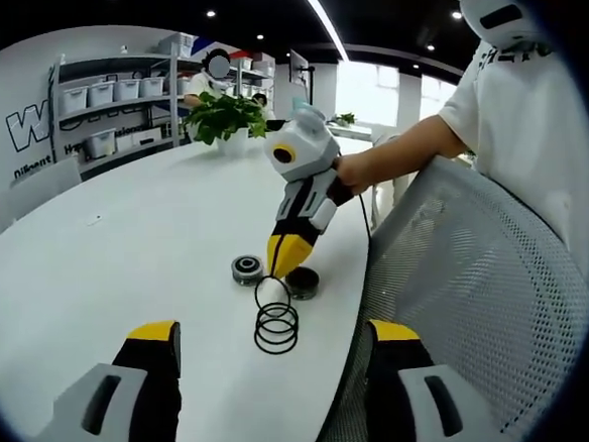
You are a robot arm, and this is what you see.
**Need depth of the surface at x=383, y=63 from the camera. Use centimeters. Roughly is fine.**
It's 400 cm away.

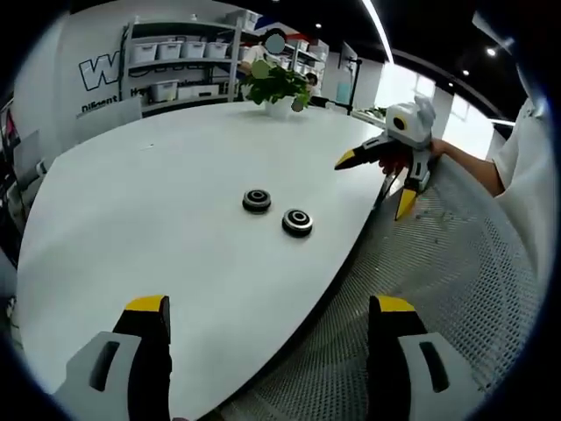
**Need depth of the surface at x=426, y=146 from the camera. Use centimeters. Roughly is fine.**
It's 22 cm away.

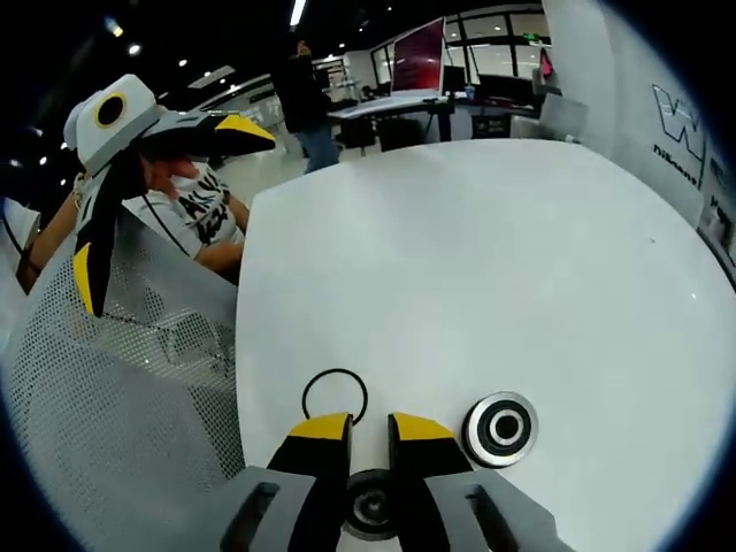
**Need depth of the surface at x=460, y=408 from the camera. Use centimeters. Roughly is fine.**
It's 13 cm away.

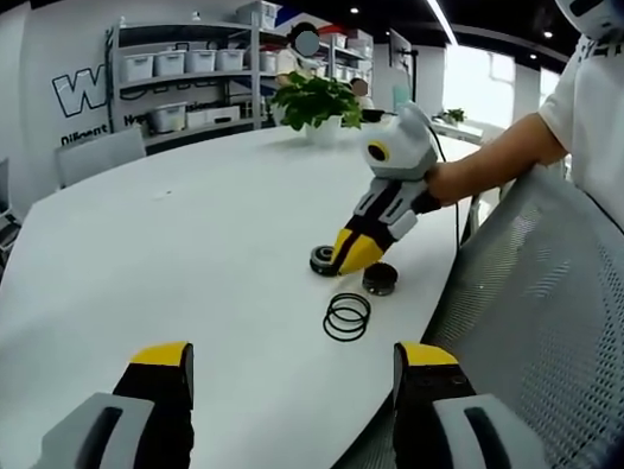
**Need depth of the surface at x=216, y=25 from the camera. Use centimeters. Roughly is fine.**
It's 167 cm away.

